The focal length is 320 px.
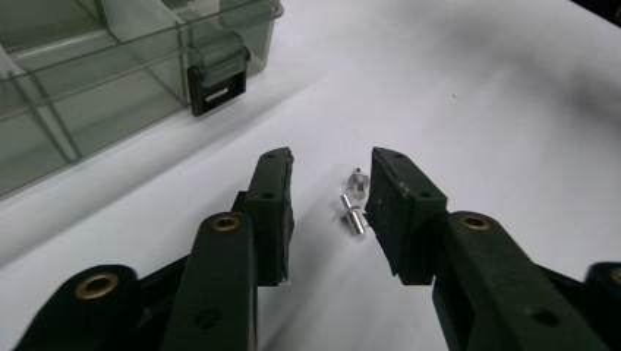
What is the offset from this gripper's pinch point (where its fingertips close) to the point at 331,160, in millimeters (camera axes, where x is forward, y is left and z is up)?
(39, -5, 3)

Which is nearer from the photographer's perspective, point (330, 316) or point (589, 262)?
point (330, 316)

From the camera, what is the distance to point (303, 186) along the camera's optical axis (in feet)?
0.446

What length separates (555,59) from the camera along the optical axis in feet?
0.875

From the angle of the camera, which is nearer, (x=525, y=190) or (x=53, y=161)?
(x=53, y=161)

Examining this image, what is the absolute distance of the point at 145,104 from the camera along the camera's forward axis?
0.120 meters

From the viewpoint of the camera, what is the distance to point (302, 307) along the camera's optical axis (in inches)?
4.29

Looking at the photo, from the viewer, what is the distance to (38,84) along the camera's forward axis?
0.278ft

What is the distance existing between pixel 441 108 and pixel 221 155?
13.2 centimetres

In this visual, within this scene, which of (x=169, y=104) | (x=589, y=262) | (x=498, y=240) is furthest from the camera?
(x=589, y=262)

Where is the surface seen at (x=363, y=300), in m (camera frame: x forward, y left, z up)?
(0.116, -0.019, -0.046)

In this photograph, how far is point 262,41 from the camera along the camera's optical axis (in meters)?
0.146

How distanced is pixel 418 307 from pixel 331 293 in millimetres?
34

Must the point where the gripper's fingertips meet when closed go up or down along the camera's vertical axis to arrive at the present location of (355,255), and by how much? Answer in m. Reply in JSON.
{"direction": "down", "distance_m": 0.036}

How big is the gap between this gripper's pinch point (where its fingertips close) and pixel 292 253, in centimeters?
3.7

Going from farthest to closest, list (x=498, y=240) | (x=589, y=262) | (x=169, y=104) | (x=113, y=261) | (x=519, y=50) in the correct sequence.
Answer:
(x=519, y=50), (x=589, y=262), (x=169, y=104), (x=113, y=261), (x=498, y=240)

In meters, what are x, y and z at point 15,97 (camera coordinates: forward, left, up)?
(0.083, 0.078, 0.021)

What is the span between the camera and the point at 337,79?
18.0 centimetres

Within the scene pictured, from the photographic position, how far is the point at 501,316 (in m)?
0.049

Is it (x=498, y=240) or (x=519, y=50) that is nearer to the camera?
(x=498, y=240)

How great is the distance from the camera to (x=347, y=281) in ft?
0.387

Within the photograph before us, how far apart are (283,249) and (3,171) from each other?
92 mm

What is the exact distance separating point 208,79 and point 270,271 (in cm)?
8.0

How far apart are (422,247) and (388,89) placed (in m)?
0.129

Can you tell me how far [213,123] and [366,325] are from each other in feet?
0.339

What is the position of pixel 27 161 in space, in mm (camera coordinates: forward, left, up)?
(101, 91, 5)

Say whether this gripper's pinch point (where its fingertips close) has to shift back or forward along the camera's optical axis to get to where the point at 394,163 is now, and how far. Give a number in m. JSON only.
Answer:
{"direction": "back", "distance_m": 0.017}
